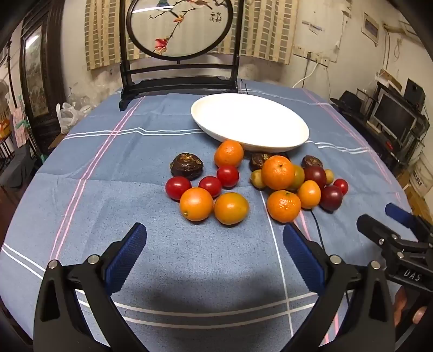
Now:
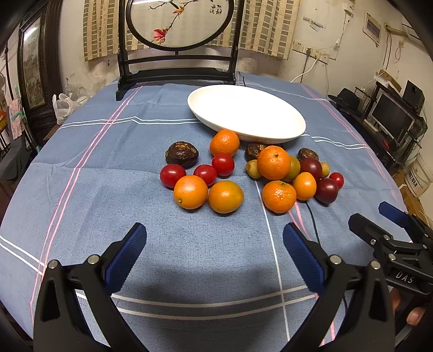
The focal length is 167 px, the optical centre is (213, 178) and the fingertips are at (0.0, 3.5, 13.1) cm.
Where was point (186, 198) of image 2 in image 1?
[191, 211]
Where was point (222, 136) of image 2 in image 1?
[227, 147]
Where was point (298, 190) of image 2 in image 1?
[302, 199]
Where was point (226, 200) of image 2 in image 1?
[231, 211]
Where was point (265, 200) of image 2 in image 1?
[270, 210]
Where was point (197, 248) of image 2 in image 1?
[203, 259]
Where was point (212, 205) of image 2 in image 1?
[218, 217]
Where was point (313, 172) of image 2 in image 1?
[317, 180]
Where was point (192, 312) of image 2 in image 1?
[198, 322]
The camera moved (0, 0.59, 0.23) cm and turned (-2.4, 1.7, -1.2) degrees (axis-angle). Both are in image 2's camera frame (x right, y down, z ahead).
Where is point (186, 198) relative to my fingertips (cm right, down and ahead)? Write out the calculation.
Same point in image 1: (191, 211)
Lens distortion: small
Without the rotation = (191, 211) rotated by (2.4, -1.7, 1.2) degrees = (186, 203)
Disparity in y = 203 − 198 = 5 px, too small to triangulate
Estimated depth ≈ 16.9 cm
Right of the camera ≈ -2.9 cm
Down from the camera ≈ 2.1 cm
Offset = (right, down, depth) − fingertips = (-2.9, 2.1, 16.9) − (0.0, 3.5, 13.1) = (-2.9, -1.4, 3.8) cm
Would closing now pinch that exact spot? no
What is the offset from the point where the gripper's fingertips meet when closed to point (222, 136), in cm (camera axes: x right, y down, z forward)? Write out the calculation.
Same point in image 1: (227, 147)
Lens distortion: small
Without the rotation = (227, 147) rotated by (2.4, -1.7, 1.2) degrees = (223, 140)
Disparity in y = 140 − 136 = 4 px, too small to triangulate
Estimated depth ≈ 22.5 cm
Right of the camera = (x − centre x) × depth / focal length = (222 − 213) × 22.5 / 167 = 1.2 cm
Down from the camera = (y − centre y) × depth / focal length = (136 − 178) × 22.5 / 167 = -5.7 cm
Offset = (right, down, depth) − fingertips = (1.2, -5.7, 22.5) − (0.0, 3.5, 13.1) = (1.2, -9.2, 9.4) cm
Would closing now pinch that exact spot? no
